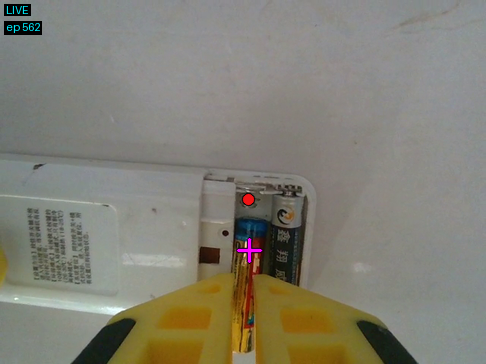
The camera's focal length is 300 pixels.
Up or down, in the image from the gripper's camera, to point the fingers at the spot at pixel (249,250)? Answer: up
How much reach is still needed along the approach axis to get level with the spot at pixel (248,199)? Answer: about 0.01 m
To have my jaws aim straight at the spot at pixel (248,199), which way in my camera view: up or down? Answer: up
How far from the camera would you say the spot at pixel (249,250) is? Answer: about 0.09 m
